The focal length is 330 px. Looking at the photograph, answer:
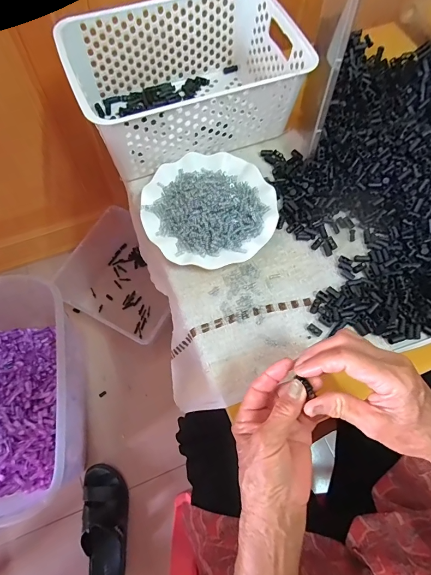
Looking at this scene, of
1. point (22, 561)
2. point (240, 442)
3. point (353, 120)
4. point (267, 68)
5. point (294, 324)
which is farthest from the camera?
point (22, 561)

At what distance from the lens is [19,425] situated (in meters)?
0.704

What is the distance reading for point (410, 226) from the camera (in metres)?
0.468

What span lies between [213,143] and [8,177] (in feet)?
1.607

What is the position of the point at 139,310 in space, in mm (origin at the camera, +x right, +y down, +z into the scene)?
(-217, 70, 933)

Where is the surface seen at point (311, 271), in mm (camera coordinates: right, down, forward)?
(131, -20, 458)

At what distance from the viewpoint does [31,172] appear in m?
0.727

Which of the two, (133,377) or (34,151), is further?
(133,377)

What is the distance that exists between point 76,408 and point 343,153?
771 mm

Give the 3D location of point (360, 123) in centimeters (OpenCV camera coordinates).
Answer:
(20.7, -23.0, 50.1)

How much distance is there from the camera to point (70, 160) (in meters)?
0.744

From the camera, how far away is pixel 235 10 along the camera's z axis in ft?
1.783

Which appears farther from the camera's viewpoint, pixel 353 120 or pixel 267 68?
pixel 267 68

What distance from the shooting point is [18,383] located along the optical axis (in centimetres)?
75.3

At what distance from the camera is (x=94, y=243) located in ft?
3.128

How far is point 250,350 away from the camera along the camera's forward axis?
40.5cm

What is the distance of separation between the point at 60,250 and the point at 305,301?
795 millimetres

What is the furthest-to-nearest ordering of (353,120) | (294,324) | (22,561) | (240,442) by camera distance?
(22,561) > (353,120) > (294,324) > (240,442)

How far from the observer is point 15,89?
58.5 cm

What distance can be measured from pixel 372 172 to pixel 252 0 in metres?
0.309

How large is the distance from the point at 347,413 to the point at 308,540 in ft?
0.648

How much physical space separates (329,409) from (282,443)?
0.168ft
